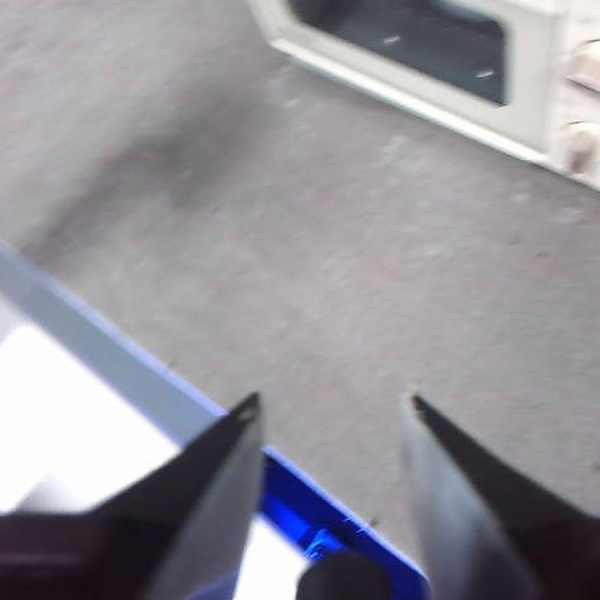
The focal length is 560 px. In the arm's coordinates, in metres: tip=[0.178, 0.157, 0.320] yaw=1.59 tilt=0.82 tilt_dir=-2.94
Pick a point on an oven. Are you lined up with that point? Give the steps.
Oven: at (485, 55)
Where the gripper would land if lowered vertically: (410, 510)
Offset right in the picture ≈ 0.075 m
Offset up in the picture ≈ 0.290 m
Picture right, in the arm's axes = (cos(yaw), sin(yaw)) = (cos(1.59), sin(1.59)) = (-0.019, 1.000)
Picture up, in the arm's axes = (-sin(yaw), cos(yaw)) = (-1.000, -0.019)
Move = offset right × picture right + offset up × picture up = 0.075 × (-0.019, 1.000) + 0.290 × (-1.000, -0.019) = (-0.291, 0.069) m
New position = tip + move = (0.178, 0.157) + (-0.291, 0.069) = (-0.113, 0.226) m
Length of the move = √((-0.291)² + 0.069²) = 0.299 m
Lined up (within 0.02 m)? 0.299 ≥ 0.02, so no
